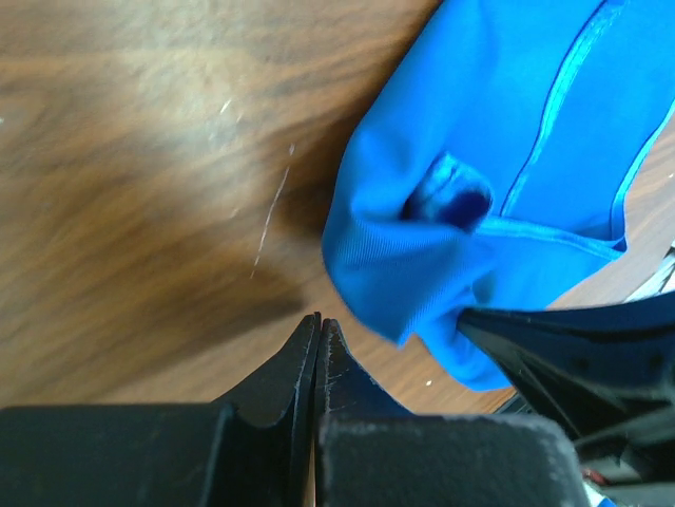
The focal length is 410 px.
<question>Estimate the distance from the camera to the spot at (308,388). In cm, please.</question>
<answer>8.5 cm</answer>
<question>Estimate the distance from the camera to the spot at (547,177). In cm, please.</question>
<answer>21.7 cm</answer>
<question>Estimate the distance from the camera to the spot at (461,332). In cm, please.</question>
<answer>23.2 cm</answer>
